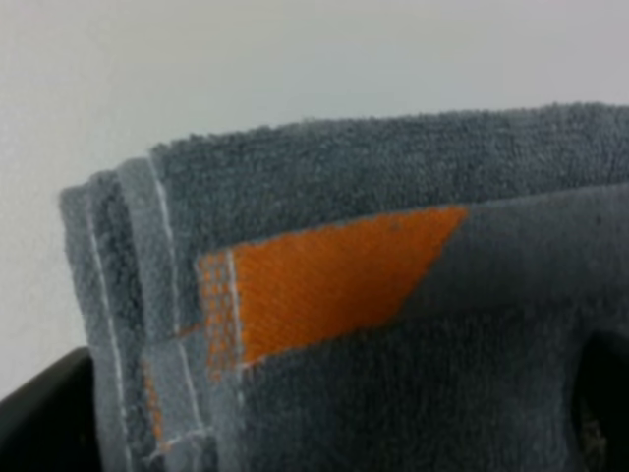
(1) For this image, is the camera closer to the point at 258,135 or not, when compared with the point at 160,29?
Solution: Yep
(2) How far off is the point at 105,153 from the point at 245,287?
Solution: About 4.9cm
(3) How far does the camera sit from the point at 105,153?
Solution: About 12.5cm
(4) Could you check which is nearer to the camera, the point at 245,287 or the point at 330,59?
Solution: The point at 245,287
